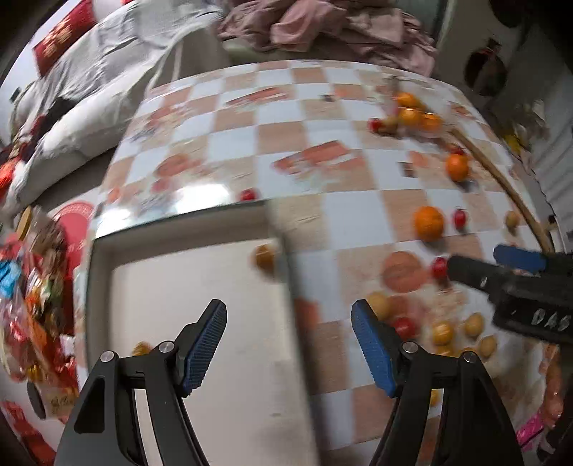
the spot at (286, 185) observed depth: 23 cm
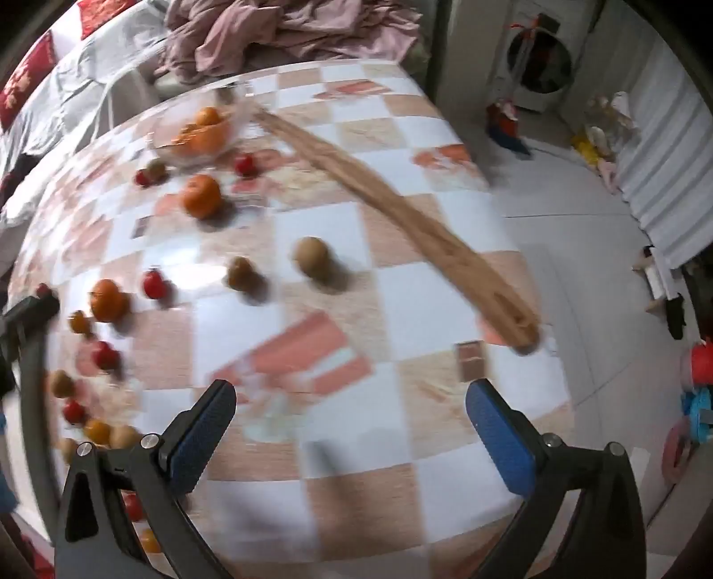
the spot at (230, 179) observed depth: 22 cm
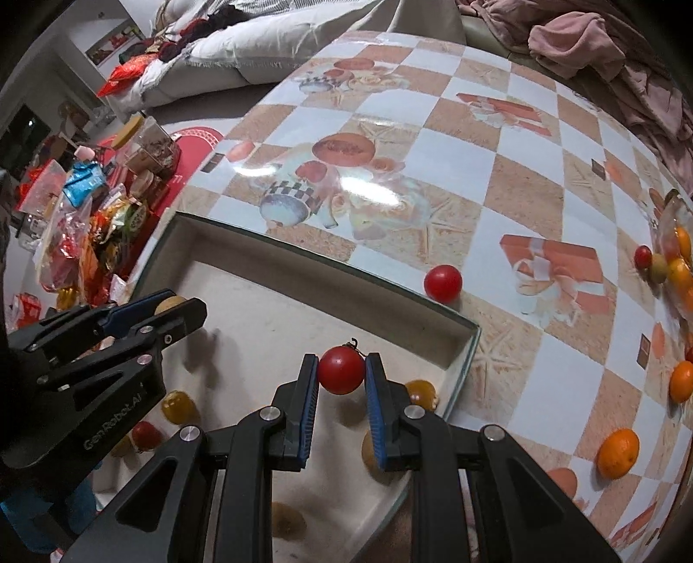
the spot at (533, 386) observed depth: 12 cm
